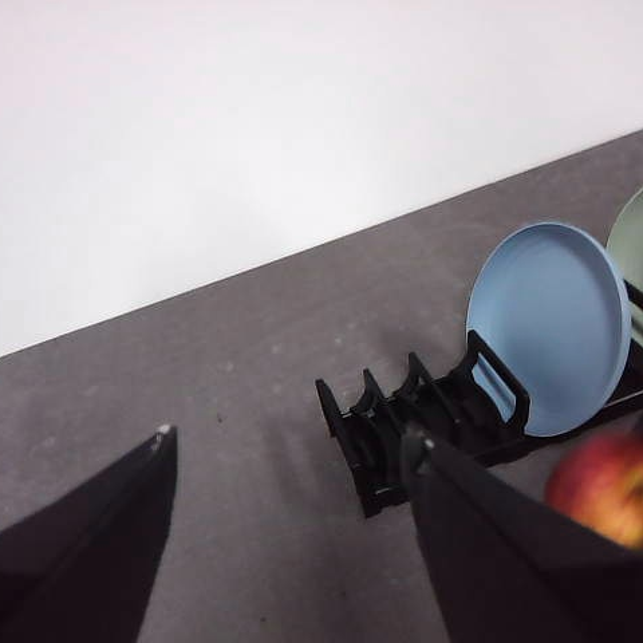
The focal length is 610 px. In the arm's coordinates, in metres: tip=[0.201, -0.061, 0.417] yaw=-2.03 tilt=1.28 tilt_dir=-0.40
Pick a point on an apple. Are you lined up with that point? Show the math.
Apple: at (619, 488)
Going straight down, the gripper lands: below the image
Gap right in the image ≈ 0.155 m
Gap up in the image ≈ 0.150 m
Image right, in the arm's axes = (cos(yaw), sin(yaw)) = (cos(-2.03), sin(-2.03)) = (-0.443, -0.896)
Image up, in the arm's axes = (-sin(yaw), cos(yaw)) = (0.896, -0.443)
Move = gap right × image right + gap up × image up = 0.155 × (-0.443, -0.896) + 0.150 × (0.896, -0.443) = (0.066, -0.205) m
New position = tip + move = (0.201, -0.061) + (0.066, -0.205) = (0.267, -0.266) m
Distance to move = √(0.066² + (-0.205)²) = 0.215 m
Lined up (within 0.02 m)? 0.215 ≥ 0.02, so no
